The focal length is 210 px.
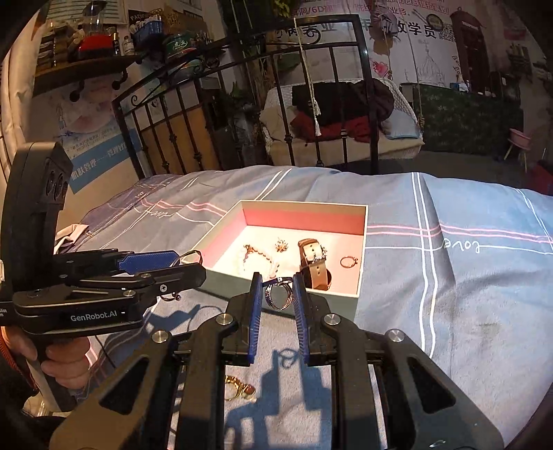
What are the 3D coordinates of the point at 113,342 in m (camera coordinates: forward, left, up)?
(0.180, 0.206, -0.152)

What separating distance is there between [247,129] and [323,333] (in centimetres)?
239.7

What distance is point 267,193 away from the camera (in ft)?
1.452

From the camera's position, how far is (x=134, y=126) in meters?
0.986

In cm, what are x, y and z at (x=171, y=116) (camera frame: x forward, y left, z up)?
(86.1, 50.7, 52.4)

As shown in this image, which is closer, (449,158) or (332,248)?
(332,248)

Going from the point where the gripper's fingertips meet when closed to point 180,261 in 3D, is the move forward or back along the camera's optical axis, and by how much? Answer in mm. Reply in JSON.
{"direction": "forward", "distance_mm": 54}

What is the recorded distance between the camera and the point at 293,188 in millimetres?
437

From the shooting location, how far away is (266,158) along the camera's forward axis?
56.03 inches

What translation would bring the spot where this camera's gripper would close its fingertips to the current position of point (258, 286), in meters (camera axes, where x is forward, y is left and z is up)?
(-0.024, 0.010, 0.004)

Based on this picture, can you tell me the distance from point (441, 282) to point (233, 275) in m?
0.228

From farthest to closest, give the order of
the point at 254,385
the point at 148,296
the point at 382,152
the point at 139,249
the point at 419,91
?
the point at 419,91 → the point at 382,152 → the point at 139,249 → the point at 254,385 → the point at 148,296

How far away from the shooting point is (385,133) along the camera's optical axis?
46.66 inches

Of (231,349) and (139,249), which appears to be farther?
(139,249)

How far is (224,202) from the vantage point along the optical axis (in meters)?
0.431

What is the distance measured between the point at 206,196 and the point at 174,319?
0.304 m

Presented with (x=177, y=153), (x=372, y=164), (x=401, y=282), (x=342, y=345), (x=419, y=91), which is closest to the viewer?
(x=342, y=345)

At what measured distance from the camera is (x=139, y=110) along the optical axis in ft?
2.865

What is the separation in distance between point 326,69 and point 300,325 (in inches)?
102.15

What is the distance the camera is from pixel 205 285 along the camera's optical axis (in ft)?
0.791

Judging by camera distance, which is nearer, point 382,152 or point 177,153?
point 177,153

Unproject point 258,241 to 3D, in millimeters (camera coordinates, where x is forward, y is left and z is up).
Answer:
(325, 27, -27)

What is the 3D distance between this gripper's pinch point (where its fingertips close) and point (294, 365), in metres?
0.092

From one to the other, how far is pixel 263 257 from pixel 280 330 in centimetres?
12.0

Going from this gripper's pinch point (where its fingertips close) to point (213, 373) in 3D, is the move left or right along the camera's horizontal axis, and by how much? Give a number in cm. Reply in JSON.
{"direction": "left", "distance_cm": 2.0}

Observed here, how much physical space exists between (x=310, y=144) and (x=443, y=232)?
1.149 metres

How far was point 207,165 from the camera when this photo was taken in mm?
985
